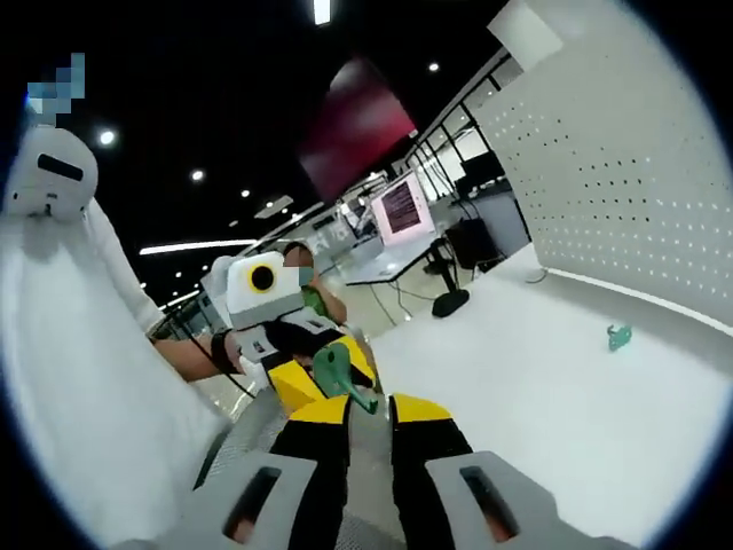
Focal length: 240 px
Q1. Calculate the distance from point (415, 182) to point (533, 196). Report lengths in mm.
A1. 448 mm

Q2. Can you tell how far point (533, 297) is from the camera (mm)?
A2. 394 mm

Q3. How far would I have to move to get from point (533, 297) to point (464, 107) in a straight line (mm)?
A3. 4868 mm

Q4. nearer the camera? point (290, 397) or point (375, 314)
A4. point (290, 397)

